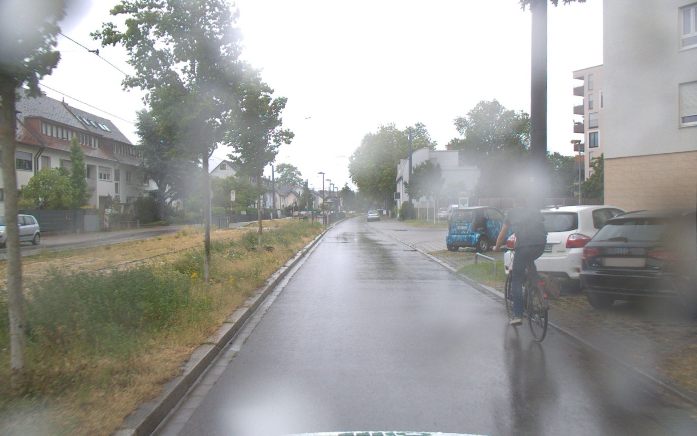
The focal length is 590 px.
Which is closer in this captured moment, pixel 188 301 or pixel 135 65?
pixel 188 301

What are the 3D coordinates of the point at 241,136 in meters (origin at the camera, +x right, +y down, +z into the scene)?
(-3.36, -2.21, 17.55)

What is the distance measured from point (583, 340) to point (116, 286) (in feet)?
18.1

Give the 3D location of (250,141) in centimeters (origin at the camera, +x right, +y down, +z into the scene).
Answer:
(-311, -209, 1757)

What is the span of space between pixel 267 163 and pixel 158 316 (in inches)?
436

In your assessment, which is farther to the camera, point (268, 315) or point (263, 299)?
point (263, 299)

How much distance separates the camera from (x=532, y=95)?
588 inches

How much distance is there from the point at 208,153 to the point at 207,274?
215cm

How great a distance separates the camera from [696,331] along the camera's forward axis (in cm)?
725

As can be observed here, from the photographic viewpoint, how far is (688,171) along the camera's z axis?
69.7 feet

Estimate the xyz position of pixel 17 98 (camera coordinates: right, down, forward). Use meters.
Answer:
(-2.43, -0.80, 4.23)

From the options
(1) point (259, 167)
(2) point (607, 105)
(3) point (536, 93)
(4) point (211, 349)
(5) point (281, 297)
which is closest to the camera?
(4) point (211, 349)

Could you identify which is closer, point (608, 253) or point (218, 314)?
point (218, 314)

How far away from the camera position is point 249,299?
9.23 metres

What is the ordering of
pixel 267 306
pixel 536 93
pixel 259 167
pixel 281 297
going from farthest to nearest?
pixel 259 167
pixel 536 93
pixel 281 297
pixel 267 306

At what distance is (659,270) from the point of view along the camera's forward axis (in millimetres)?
7837

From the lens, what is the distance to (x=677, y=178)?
21559mm

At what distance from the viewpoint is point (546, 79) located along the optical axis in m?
14.9

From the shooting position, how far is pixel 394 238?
3109cm

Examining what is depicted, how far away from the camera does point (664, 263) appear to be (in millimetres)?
7825

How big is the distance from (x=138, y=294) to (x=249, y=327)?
1516 millimetres

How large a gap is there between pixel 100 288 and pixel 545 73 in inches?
483

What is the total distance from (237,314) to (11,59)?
4.49 metres
